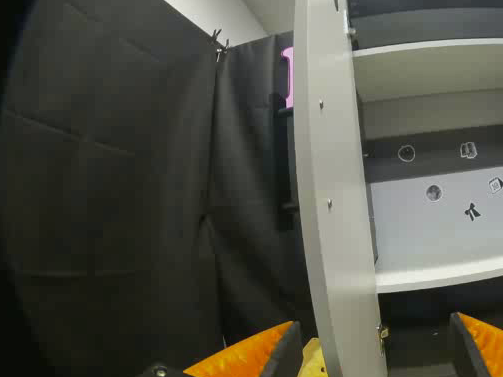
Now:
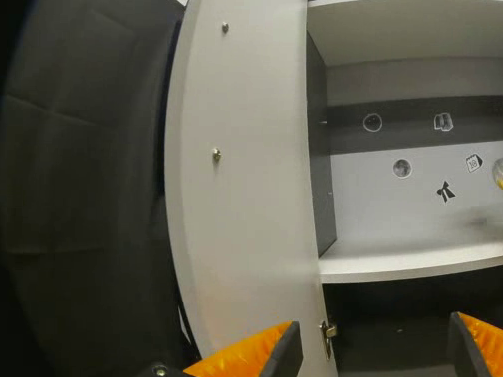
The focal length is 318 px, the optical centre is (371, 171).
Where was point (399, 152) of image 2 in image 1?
[430, 179]
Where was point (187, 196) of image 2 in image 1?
[316, 232]
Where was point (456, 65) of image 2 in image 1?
[477, 98]
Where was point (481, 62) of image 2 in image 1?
[500, 93]
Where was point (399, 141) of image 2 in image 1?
[430, 169]
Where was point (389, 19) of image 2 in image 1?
[420, 64]
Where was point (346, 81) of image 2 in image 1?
[380, 116]
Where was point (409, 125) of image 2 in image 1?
[438, 154]
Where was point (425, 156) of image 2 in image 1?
[453, 181]
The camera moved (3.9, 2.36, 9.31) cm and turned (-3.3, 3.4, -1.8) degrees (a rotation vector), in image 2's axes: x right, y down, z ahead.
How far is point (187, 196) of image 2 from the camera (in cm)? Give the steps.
In image 1: (316, 232)
Lens distortion: too large to triangulate
Depth: about 15.0 cm
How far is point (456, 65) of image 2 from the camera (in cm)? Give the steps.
In image 1: (477, 98)
Lens distortion: too large to triangulate
Depth: about 65.8 cm
